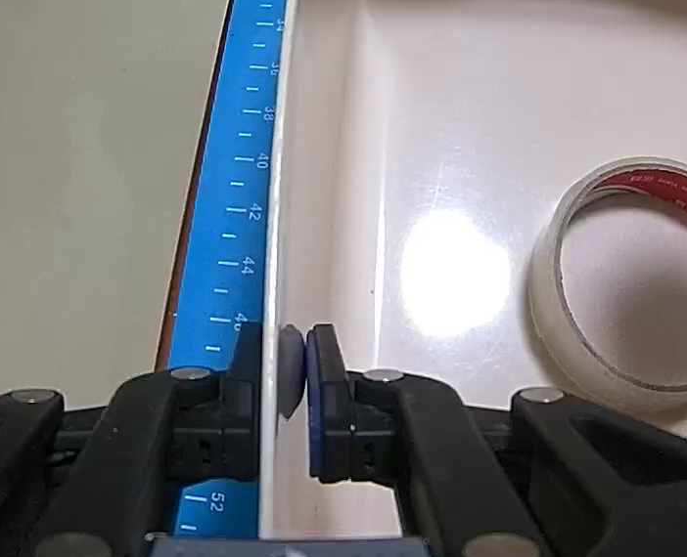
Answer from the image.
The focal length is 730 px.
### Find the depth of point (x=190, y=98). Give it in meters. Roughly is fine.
0.78m

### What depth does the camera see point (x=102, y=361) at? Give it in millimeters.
684mm

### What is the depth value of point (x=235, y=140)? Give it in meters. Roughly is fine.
0.25m

